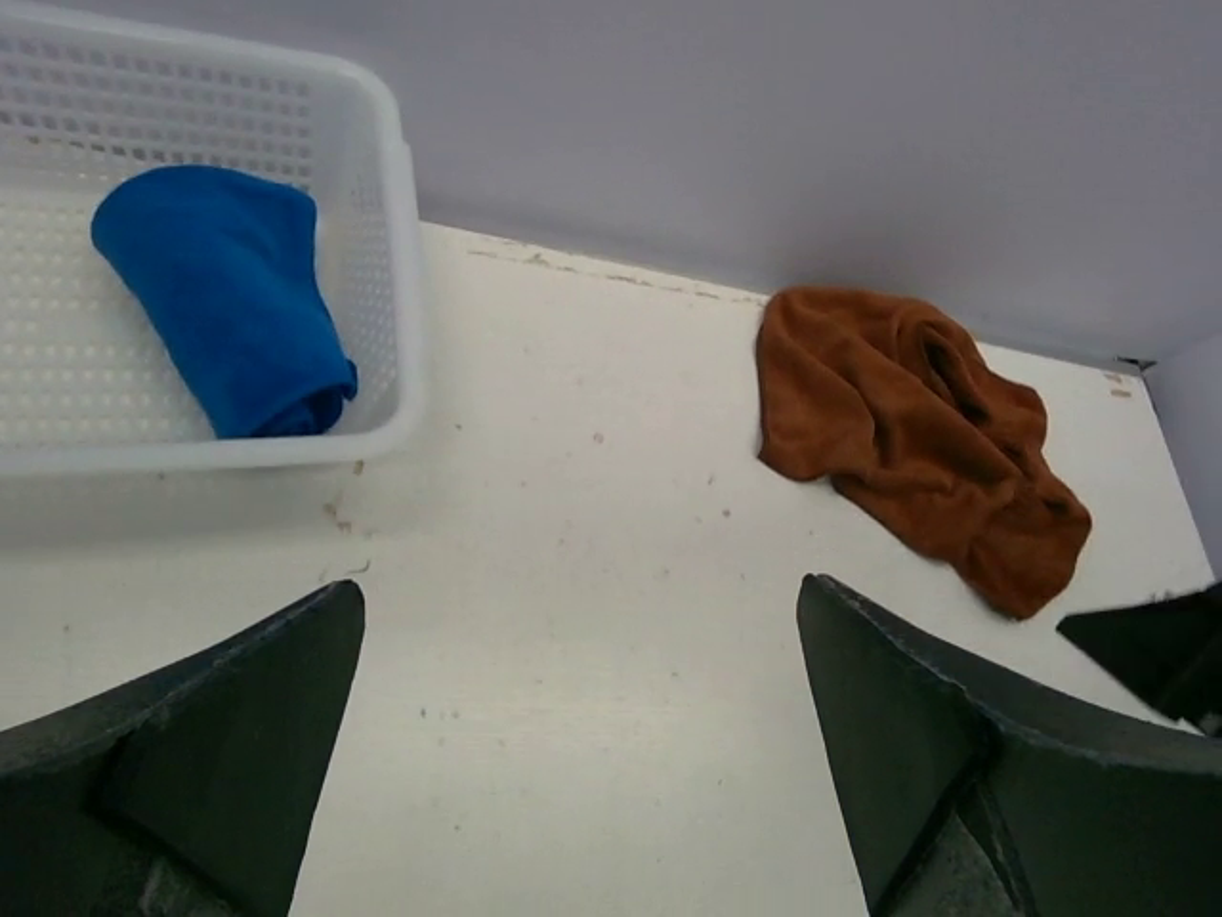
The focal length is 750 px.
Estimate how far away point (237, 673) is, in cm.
9.7
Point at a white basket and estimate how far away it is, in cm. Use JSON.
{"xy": [107, 100], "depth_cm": 43.0}
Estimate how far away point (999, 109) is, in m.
0.493
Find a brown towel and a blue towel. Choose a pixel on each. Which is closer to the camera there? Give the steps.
Brown towel: pixel (881, 396), depth ~ 60.8 cm
Blue towel: pixel (210, 243), depth ~ 40.0 cm
Comparison: 40.0 < 60.8
Answer: blue towel
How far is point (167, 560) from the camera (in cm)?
40.1
